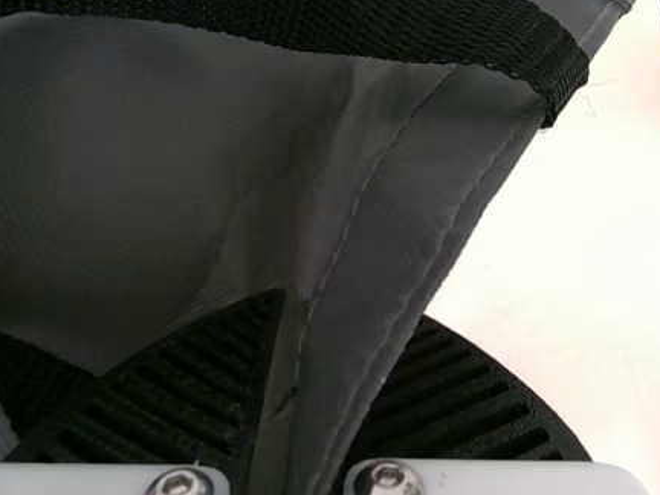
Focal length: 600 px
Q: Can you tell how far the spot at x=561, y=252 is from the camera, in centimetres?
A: 41.7 centimetres
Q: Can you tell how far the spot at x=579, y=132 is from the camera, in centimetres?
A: 44.3 centimetres
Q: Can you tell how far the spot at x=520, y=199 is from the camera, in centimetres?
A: 40.5 centimetres
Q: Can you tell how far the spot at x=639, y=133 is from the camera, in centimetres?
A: 47.6 centimetres
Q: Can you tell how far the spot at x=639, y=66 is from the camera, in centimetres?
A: 48.8 centimetres
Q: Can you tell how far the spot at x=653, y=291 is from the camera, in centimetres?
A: 45.8 centimetres
